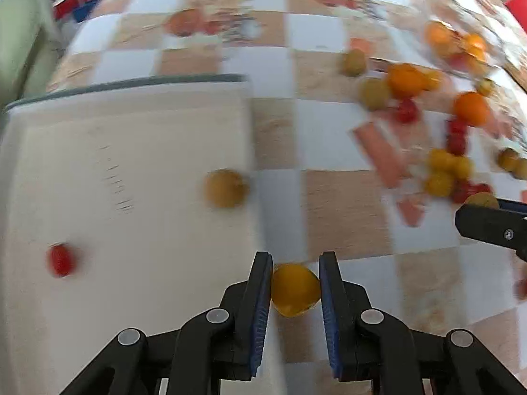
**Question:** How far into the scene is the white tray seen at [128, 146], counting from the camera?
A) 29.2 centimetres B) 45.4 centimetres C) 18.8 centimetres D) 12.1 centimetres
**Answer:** C

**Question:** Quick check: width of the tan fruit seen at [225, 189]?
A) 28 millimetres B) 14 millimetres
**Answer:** A

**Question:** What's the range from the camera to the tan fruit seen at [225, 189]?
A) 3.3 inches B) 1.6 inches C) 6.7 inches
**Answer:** C

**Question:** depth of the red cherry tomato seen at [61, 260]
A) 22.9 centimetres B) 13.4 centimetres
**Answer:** B

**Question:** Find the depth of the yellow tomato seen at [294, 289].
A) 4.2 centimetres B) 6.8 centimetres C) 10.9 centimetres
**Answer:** C

